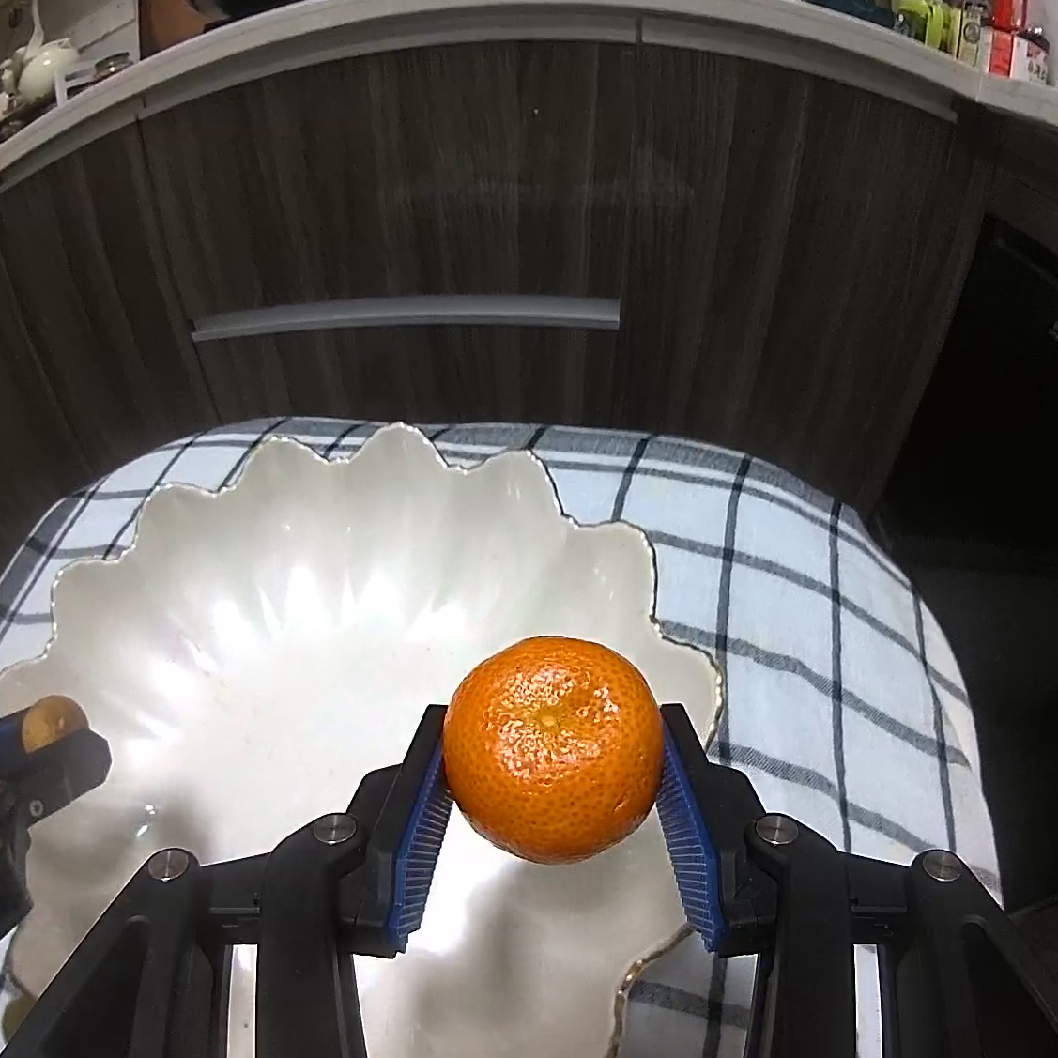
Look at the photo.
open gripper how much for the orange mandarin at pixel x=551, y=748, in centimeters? 3.9
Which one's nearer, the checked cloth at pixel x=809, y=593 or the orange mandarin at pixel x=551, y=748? orange mandarin
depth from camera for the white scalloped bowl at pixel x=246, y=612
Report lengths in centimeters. 25.0
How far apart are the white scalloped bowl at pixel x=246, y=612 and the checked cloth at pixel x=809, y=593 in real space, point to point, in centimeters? 27.6
